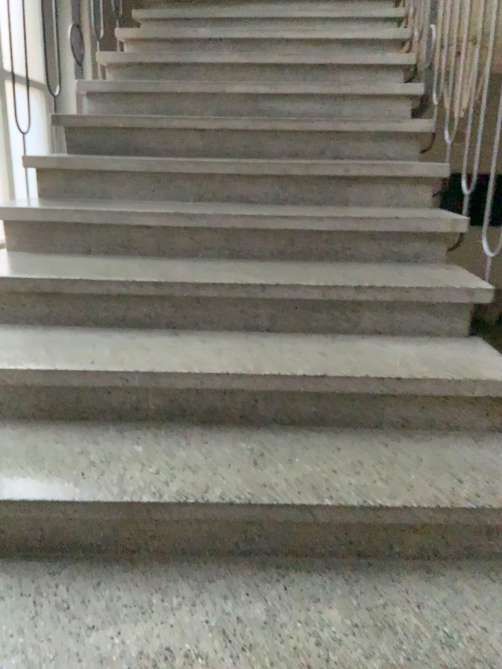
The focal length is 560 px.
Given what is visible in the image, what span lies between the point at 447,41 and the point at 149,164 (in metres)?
1.28

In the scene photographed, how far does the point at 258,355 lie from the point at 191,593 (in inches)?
24.0

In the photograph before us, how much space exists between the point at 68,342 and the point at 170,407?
37cm

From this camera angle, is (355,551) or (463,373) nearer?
(355,551)

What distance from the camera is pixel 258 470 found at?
1254 mm

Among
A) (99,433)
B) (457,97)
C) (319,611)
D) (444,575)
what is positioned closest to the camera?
(319,611)

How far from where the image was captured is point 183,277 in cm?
168

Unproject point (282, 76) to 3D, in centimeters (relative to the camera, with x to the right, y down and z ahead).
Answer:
(16, -125, 279)

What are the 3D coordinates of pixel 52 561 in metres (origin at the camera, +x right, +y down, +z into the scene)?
(-0.42, 0.50, 1.19)

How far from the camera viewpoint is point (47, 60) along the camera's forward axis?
2.39 metres

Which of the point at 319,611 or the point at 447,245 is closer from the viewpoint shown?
the point at 319,611

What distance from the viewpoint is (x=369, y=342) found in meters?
1.59

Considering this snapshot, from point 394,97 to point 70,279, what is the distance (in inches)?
69.4

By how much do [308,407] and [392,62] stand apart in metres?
2.04

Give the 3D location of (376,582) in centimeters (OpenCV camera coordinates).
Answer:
(26, 53, 115)

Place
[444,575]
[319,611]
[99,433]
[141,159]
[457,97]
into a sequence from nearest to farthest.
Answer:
[319,611] < [444,575] < [99,433] < [457,97] < [141,159]

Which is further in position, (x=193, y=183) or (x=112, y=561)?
(x=193, y=183)

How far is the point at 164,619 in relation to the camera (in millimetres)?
1048

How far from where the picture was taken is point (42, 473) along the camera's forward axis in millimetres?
1226

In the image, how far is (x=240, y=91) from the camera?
2703 millimetres

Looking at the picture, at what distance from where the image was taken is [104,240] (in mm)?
1937

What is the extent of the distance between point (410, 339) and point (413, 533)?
1.96 ft

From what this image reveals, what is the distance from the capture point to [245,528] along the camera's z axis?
119cm
